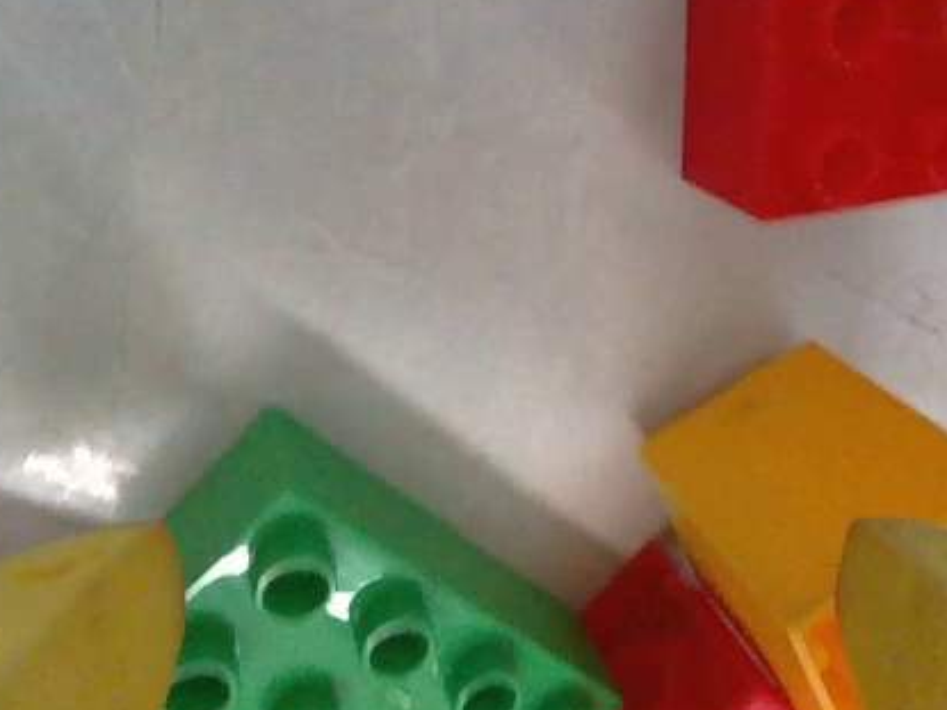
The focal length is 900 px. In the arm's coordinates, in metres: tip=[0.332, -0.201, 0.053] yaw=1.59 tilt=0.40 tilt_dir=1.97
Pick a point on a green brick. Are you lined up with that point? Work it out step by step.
Green brick: at (359, 642)
Where the gripper would land: (418, 418)
Error right in the image ≈ -0.013 m
Error up in the image ≈ -0.016 m
Image right, in the arm's axes = (cos(yaw), sin(yaw)) = (cos(1.59), sin(1.59)) = (-0.019, 1.000)
Image up, in the arm's axes = (-sin(yaw), cos(yaw)) = (-1.000, -0.019)
Move = error right × image right + error up × image up = -0.013 × (-0.019, 1.000) + (-0.016) × (-1.000, -0.019) = (0.016, -0.013) m
Goal = tip + move = (0.332, -0.201) + (0.016, -0.013) = (0.348, -0.214) m
Distance to move = √(0.016² + (-0.013)²) = 0.021 m
Lined up (within 0.02 m)? 0.021 ≥ 0.02, so no
